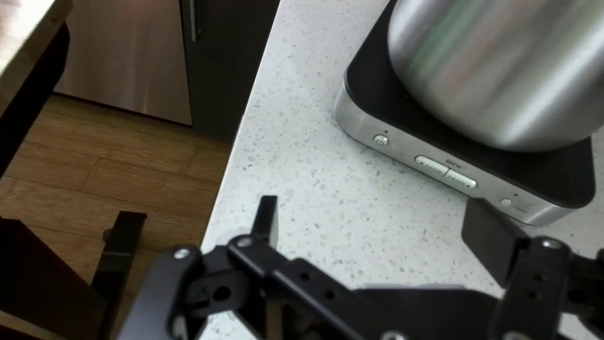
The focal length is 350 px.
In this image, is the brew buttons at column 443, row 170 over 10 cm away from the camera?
Yes
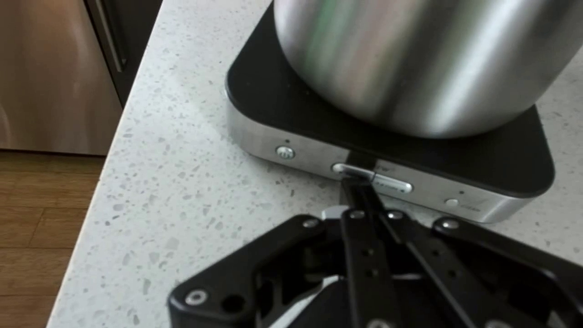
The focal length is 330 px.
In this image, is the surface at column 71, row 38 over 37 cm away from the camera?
Yes
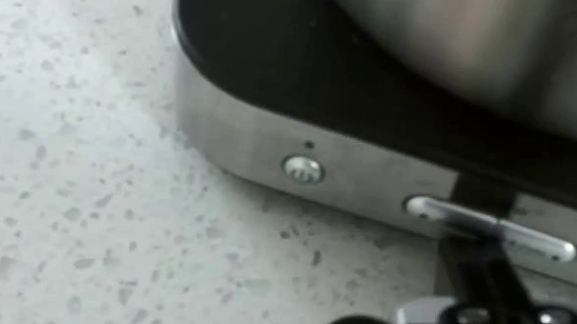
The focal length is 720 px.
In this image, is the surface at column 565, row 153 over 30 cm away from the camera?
No
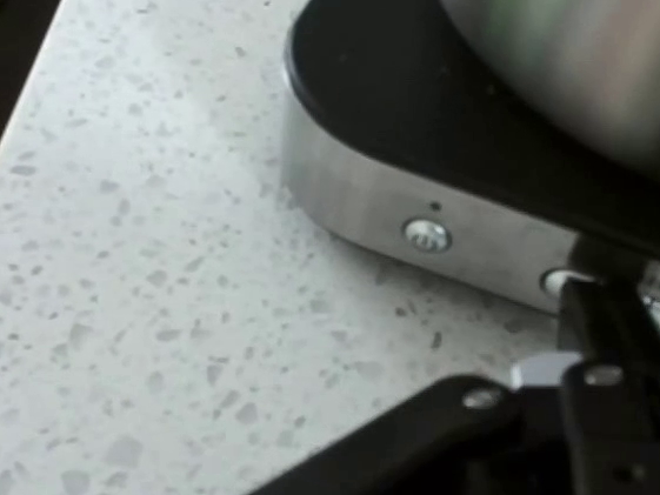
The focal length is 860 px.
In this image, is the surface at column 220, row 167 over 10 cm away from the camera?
Yes
